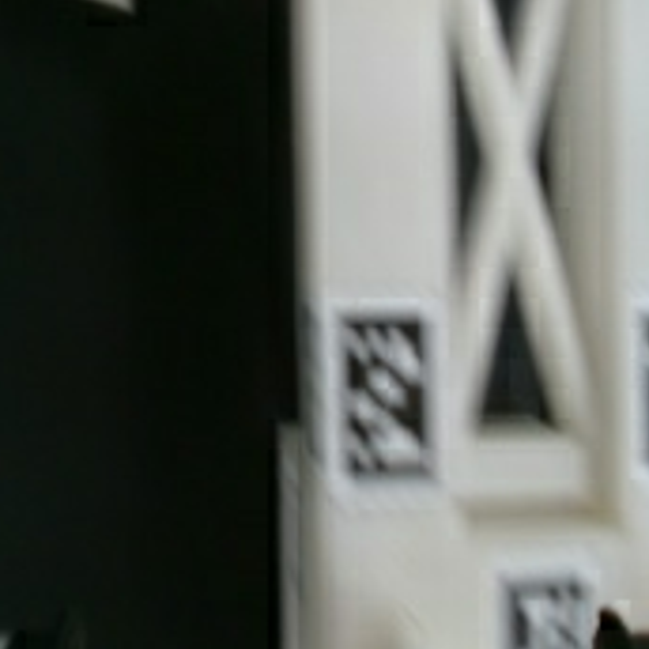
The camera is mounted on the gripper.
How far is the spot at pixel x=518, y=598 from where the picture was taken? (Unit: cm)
14.2 centimetres.
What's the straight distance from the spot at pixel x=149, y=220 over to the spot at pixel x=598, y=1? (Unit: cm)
15.2 centimetres.
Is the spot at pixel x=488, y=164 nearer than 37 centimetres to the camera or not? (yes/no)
Yes.
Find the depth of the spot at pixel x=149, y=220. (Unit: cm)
22.1 centimetres.
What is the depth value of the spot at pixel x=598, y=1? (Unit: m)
0.149 metres.
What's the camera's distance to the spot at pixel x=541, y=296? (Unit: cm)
15.2 centimetres.
